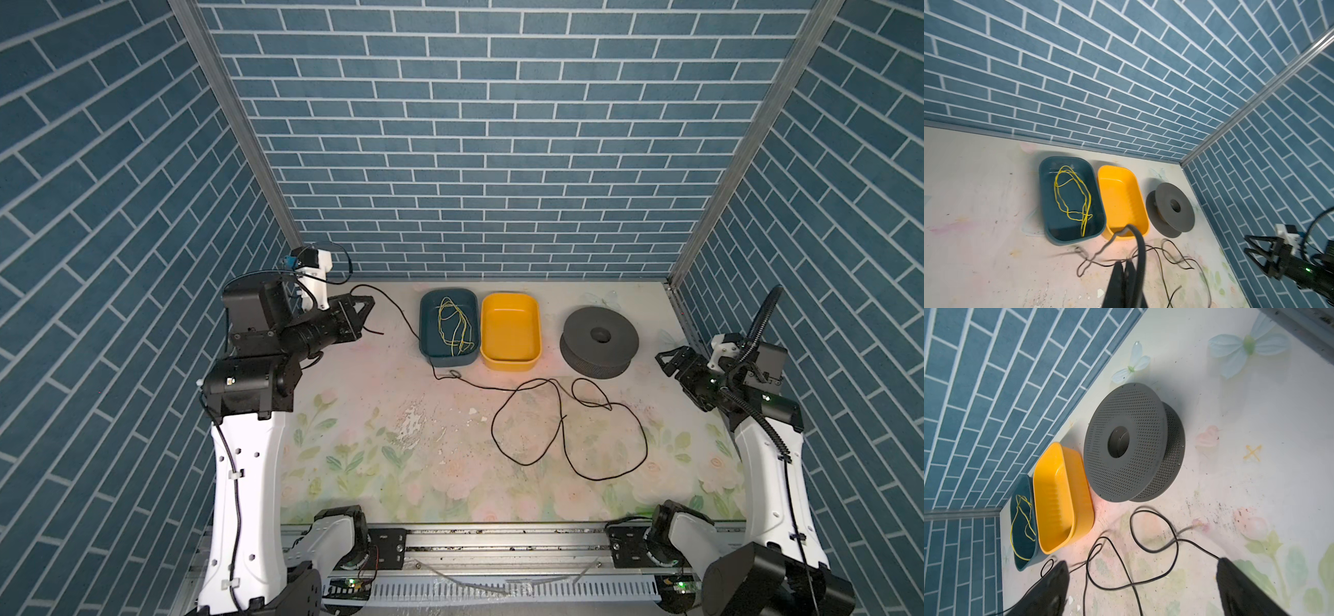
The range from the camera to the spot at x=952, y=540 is 0.770 meters.
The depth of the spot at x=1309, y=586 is 0.173 meters.
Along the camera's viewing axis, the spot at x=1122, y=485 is 0.292 meters out.
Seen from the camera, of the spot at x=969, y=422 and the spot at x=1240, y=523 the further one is the spot at x=969, y=422.
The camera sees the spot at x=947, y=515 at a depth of 0.794 meters.
